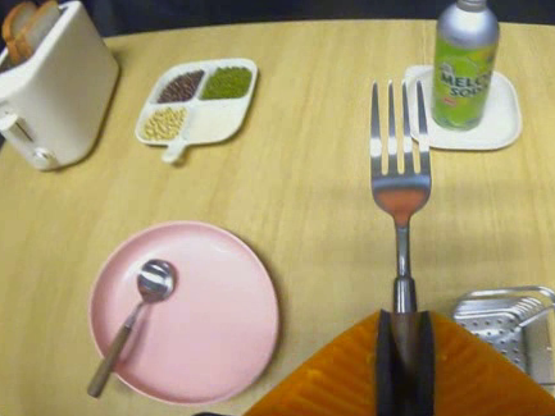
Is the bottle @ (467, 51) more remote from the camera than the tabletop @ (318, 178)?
no
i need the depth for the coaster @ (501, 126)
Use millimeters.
410 mm
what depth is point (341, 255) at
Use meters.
0.397 m
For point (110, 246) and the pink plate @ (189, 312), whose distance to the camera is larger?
point (110, 246)
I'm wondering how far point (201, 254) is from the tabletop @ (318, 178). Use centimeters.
15.5 cm
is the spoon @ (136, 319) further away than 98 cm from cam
no
